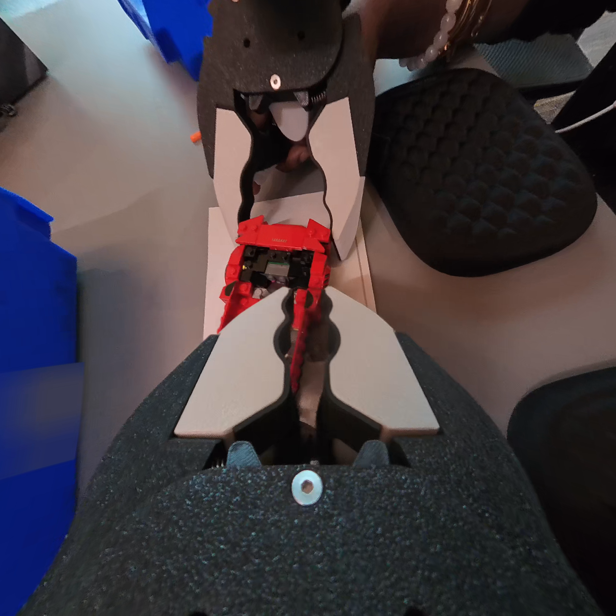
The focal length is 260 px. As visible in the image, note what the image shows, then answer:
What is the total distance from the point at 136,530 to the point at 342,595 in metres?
0.035

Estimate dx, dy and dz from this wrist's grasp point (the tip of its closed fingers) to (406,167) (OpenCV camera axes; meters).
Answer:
(0.074, -0.096, 0.050)

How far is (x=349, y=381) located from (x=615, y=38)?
0.529 m

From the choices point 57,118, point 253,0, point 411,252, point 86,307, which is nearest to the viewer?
point 253,0

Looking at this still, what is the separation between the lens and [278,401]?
0.071 meters

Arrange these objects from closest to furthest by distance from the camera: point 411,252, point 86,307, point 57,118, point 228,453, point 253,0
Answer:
point 228,453 → point 253,0 → point 411,252 → point 86,307 → point 57,118

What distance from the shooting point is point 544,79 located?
27.7 cm

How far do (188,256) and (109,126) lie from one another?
0.697 feet

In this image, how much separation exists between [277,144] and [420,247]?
129 millimetres

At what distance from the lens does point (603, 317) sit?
0.160 meters

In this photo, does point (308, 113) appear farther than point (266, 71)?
Yes

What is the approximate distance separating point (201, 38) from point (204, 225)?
8.16 inches

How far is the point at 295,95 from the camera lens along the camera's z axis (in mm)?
147

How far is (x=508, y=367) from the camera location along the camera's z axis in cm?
15.8

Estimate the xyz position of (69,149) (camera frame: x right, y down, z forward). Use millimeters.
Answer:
(-264, -176, 286)

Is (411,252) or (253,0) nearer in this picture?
(253,0)

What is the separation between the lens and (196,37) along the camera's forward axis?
262 millimetres

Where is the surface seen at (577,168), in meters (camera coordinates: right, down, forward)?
(0.181, -0.093, 0.174)

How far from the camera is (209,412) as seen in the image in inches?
2.69

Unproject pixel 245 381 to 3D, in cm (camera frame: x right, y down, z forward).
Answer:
(-1.8, 2.2, 7.7)

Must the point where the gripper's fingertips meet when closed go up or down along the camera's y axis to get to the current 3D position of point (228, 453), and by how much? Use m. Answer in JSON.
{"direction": "down", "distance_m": 0.042}

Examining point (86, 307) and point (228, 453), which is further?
point (86, 307)

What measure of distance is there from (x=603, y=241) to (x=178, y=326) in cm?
30.6

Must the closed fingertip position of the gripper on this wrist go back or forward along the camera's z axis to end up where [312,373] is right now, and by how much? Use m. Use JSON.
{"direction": "forward", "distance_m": 0.028}

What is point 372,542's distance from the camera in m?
0.043

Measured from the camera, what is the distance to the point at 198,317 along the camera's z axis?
0.199 metres

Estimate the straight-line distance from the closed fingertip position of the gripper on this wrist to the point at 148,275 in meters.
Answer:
0.154
